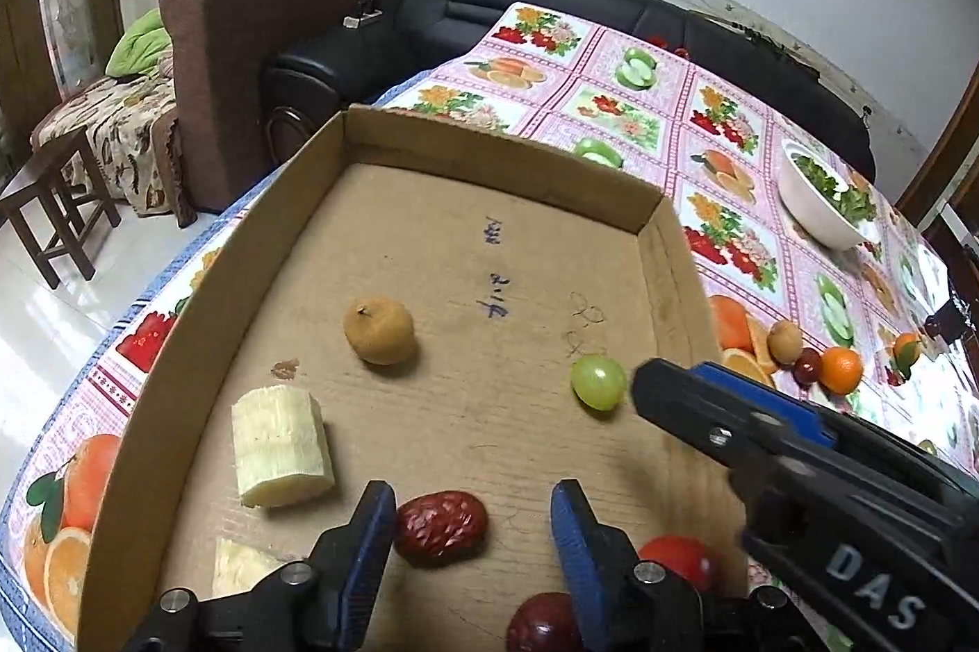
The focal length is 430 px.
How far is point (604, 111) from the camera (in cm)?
34.6
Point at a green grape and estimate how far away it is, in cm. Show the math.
Pixel: (599, 380)
Endpoints: (589, 406), (605, 357)
Size in the image = √((605 - 589)² + (406 - 357)²) = 52 px
Actual size ≈ 2.1 cm
Depth = focal length · actual size / size in the image = 430 · 2.1 / 52 = 17.4 cm
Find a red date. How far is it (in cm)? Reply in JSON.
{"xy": [441, 528], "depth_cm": 12.5}
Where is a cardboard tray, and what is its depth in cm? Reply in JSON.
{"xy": [390, 205], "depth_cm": 21.9}
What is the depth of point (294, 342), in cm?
16.7
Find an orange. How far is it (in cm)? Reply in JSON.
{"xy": [838, 380], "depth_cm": 20.4}
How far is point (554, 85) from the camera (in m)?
0.357
